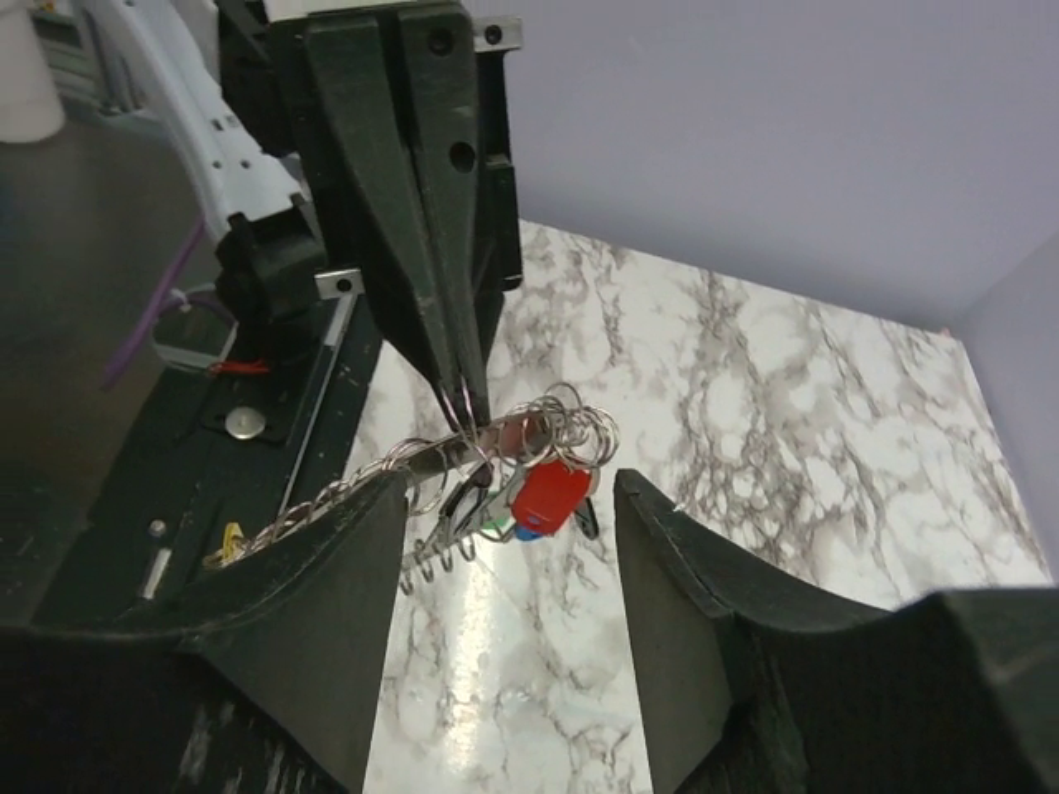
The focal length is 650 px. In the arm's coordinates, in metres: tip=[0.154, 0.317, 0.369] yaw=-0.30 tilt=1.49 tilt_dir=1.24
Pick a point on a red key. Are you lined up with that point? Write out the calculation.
Red key: pixel (553, 492)
Going straight down, the gripper lands at: (376, 728)
Offset right in the image ≈ 0.027 m
Offset up in the image ≈ 0.026 m
Image right, in the arm's axes = (cos(yaw), sin(yaw)) = (cos(-0.30), sin(-0.30)) = (0.955, -0.296)
Image up, in the arm's axes = (-sin(yaw), cos(yaw)) = (0.296, 0.955)
Move = offset right · image right + offset up · image up = 0.027 · (0.955, -0.296) + 0.026 · (0.296, 0.955) = (0.033, 0.017) m
New position = tip + move = (0.154, 0.317) + (0.033, 0.017) = (0.187, 0.334) m
Distance to move = √(0.033² + 0.017²) = 0.037 m
Lined up (within 0.02 m)? 0.037 ≥ 0.02, so no
